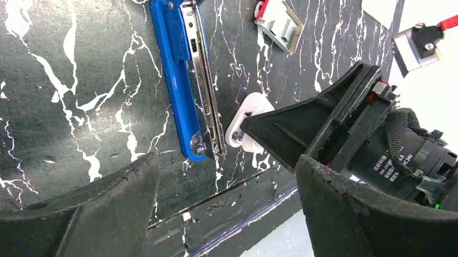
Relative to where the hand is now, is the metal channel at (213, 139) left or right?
Left
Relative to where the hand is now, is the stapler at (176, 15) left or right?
Left
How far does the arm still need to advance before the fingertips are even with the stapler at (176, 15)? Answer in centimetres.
Around 10.4 centimetres
